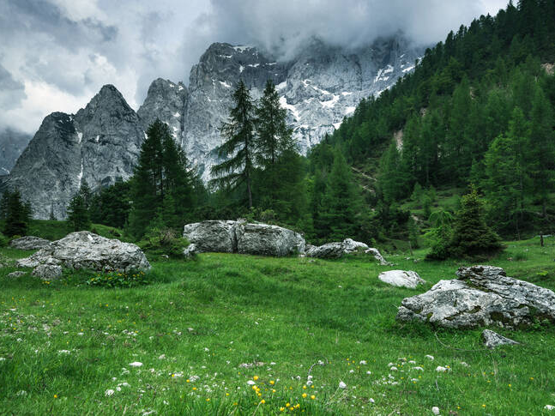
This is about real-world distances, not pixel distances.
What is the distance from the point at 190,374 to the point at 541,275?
21.6 m

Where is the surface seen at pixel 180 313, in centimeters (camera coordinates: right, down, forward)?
(-374, 405, 985)

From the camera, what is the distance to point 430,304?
1068 cm

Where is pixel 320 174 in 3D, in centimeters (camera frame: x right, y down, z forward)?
(1106, -875, 6835)

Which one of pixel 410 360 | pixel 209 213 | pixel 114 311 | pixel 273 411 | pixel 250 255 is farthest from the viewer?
pixel 209 213

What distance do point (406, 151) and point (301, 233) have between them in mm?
64108

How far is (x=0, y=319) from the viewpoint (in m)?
6.64

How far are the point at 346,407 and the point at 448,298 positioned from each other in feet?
29.3

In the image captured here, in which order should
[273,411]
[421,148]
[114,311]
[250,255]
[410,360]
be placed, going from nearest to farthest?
1. [273,411]
2. [410,360]
3. [114,311]
4. [250,255]
5. [421,148]

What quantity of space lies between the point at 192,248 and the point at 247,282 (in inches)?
259

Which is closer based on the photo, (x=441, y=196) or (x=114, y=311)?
(x=114, y=311)

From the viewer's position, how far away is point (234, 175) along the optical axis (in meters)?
34.9

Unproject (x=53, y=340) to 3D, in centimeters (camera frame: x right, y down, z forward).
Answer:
(-515, 304, 579)

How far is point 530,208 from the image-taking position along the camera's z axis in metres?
40.5

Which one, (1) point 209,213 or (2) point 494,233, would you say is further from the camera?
(1) point 209,213

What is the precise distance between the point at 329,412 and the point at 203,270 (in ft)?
48.1

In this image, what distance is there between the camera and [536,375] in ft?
20.7

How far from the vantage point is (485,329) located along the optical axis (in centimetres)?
893

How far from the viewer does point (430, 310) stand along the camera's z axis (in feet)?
34.1

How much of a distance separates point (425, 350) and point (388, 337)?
137 cm

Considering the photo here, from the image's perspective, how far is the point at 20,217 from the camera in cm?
2922

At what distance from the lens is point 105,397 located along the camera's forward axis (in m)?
3.35

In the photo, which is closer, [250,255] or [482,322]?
[482,322]
